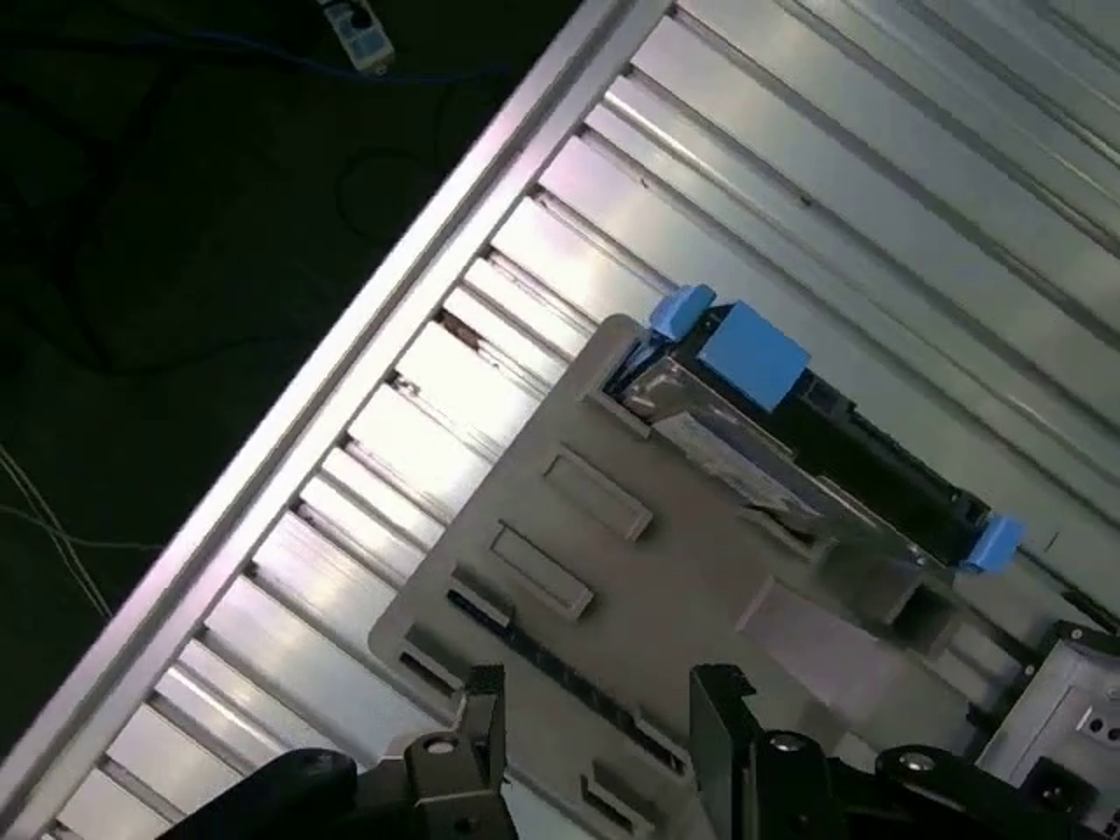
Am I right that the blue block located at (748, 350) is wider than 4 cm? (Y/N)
N

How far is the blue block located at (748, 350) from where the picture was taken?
Roughly 192 mm from the viewpoint.

